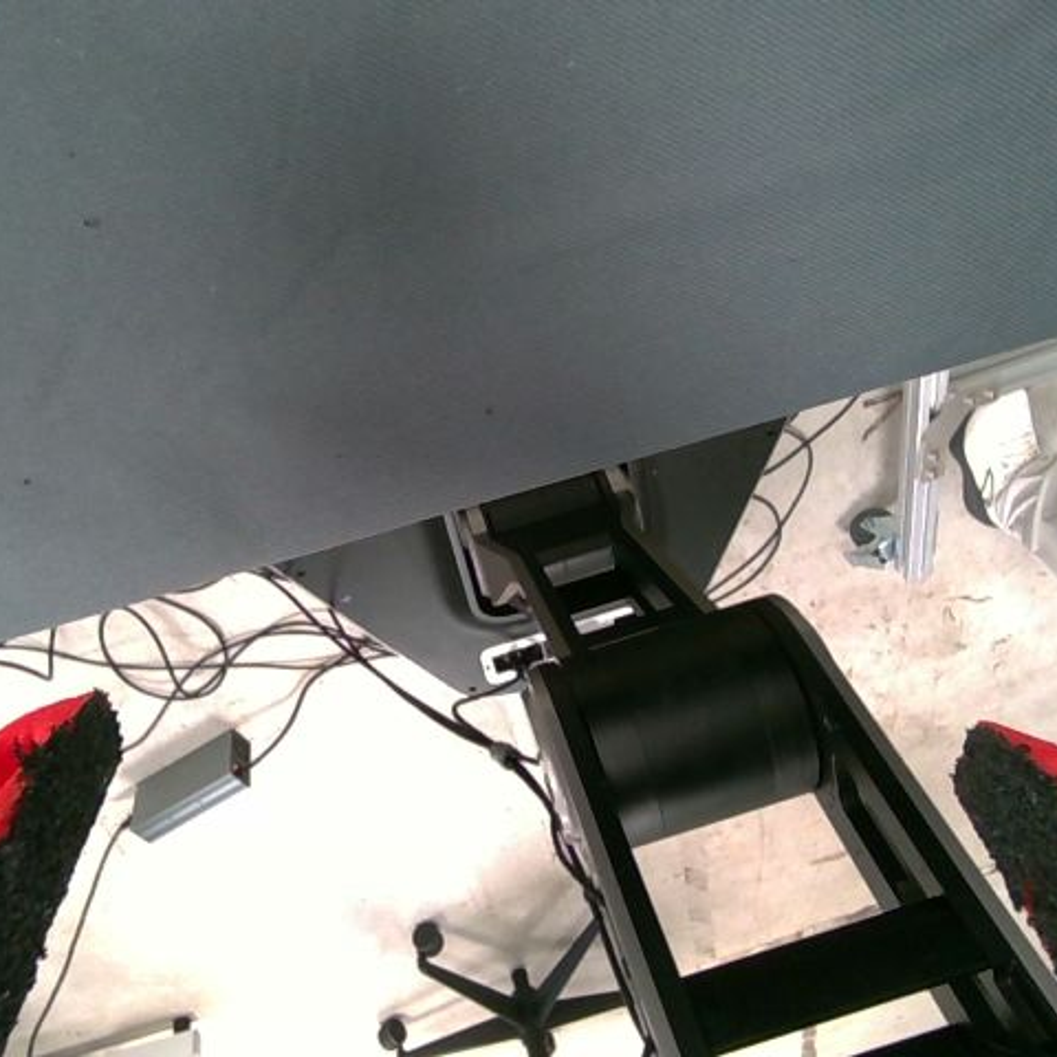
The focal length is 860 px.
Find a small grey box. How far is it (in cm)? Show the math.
Pixel: (199, 780)
Endpoints: (133, 818), (247, 752)
Span in the image = √((247 - 133)² + (818 - 752)²) = 132 px
True span ≈ 22.4 cm
Depth = focal length × true span / span in the image = 860 × 22.4 / 132 = 145.9 cm
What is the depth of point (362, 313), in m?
0.187
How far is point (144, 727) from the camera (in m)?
1.378
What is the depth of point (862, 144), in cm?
18.8
